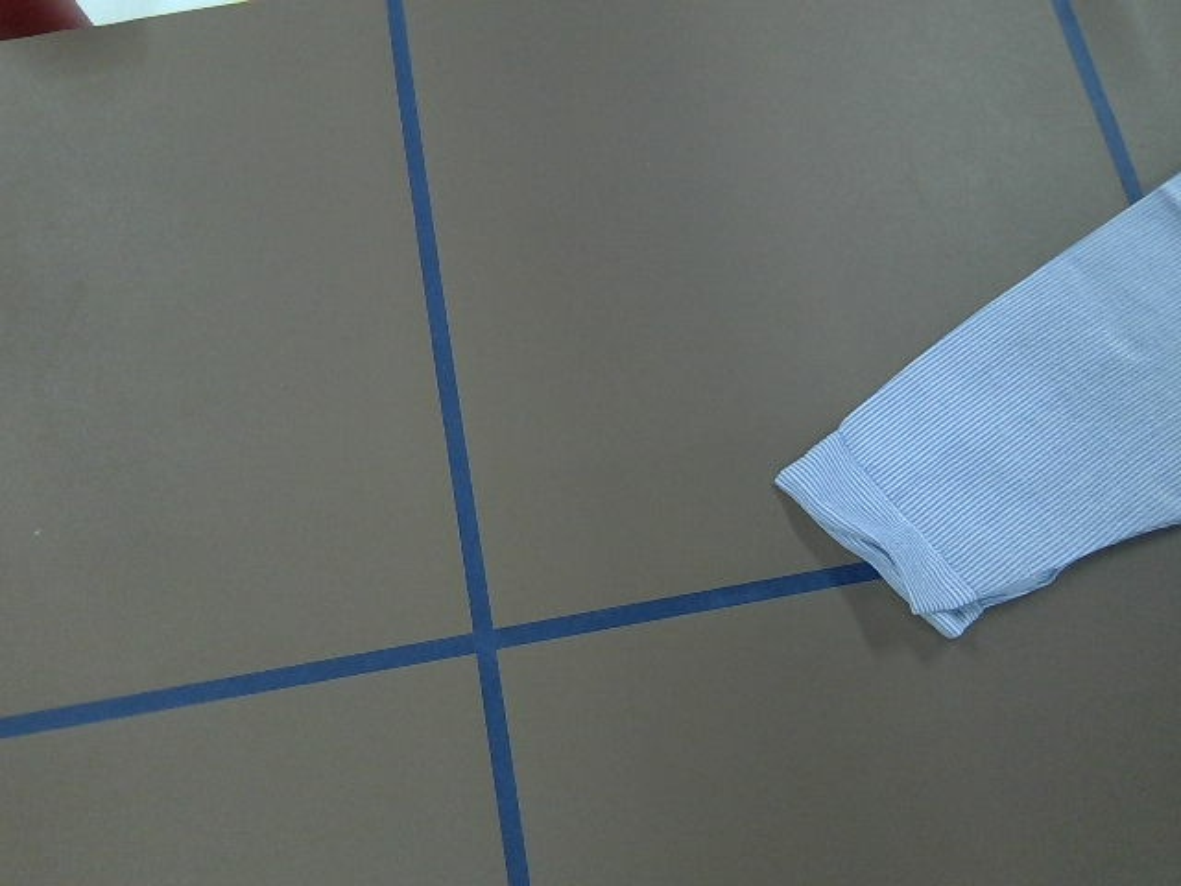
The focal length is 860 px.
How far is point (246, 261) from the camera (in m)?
0.473
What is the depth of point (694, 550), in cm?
43.5
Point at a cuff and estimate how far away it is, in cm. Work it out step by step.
Location: (831, 484)
Edge pixels: (805, 455), (957, 636)
Apparent span = √((957 − 805)² + (636 − 455)²) = 236 px
Real span ≈ 11.2 cm
Distance from the camera = focal length × real span / apparent span = 860 × 11.2 / 236 = 40.8 cm
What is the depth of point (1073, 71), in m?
0.504
